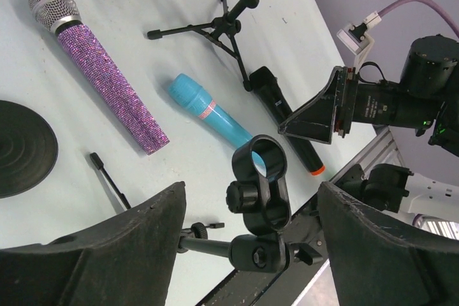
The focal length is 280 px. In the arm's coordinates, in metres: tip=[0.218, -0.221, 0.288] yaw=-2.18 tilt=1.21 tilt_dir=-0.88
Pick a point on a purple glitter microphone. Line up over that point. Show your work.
Purple glitter microphone: at (56, 13)
Spot straight below the gripper: (251, 188)
Offset right in the image ≈ -0.124 m
Offset up in the image ≈ 0.229 m
Image right, in the arm's axes = (cos(yaw), sin(yaw)) = (cos(-2.18), sin(-2.18)) = (-0.572, -0.820)
Image up, in the arm's axes = (-sin(yaw), cos(yaw)) = (0.820, -0.572)
Move = offset right × image right + offset up × image up = -0.124 × (-0.572, -0.820) + 0.229 × (0.820, -0.572) = (0.259, -0.029) m
Target = tip + move = (0.218, -0.221) + (0.259, -0.029) = (0.477, -0.250) m
Length of the move = √(0.259² + (-0.029)²) = 0.261 m
Already lined up (within 0.02 m)? 0.261 ≥ 0.02, so no
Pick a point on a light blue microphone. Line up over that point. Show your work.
Light blue microphone: at (187, 92)
Spot straight below the gripper: (251, 188)
Offset right in the image ≈ 0.047 m (measured in the arm's xy plane; from this camera angle, the point appears left of the landing spot)
Offset up in the image ≈ 0.173 m
Image right, in the arm's axes = (cos(yaw), sin(yaw)) = (cos(-2.18), sin(-2.18)) = (-0.572, -0.820)
Image up, in the arm's axes = (-sin(yaw), cos(yaw)) = (0.820, -0.572)
Move = offset right × image right + offset up × image up = 0.047 × (-0.572, -0.820) + 0.173 × (0.820, -0.572) = (0.115, -0.137) m
Target = tip + move = (0.218, -0.221) + (0.115, -0.137) = (0.333, -0.358) m
Length of the move = √(0.115² + (-0.137)²) = 0.179 m
Already lined up (within 0.02 m)? 0.179 ≥ 0.02, so no
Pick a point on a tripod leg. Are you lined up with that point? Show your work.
Tripod leg: at (155, 34)
Spot straight below the gripper: (251, 188)
Offset right in the image ≈ -0.001 m
Offset up in the image ≈ 0.271 m
Image right, in the arm's axes = (cos(yaw), sin(yaw)) = (cos(-2.18), sin(-2.18)) = (-0.572, -0.820)
Image up, in the arm's axes = (-sin(yaw), cos(yaw)) = (0.820, -0.572)
Move = offset right × image right + offset up × image up = -0.001 × (-0.572, -0.820) + 0.271 × (0.820, -0.572) = (0.223, -0.154) m
Target = tip + move = (0.218, -0.221) + (0.223, -0.154) = (0.441, -0.375) m
Length of the move = √(0.223² + (-0.154)²) = 0.271 m
Lined up (within 0.02 m)? 0.271 ≥ 0.02, so no
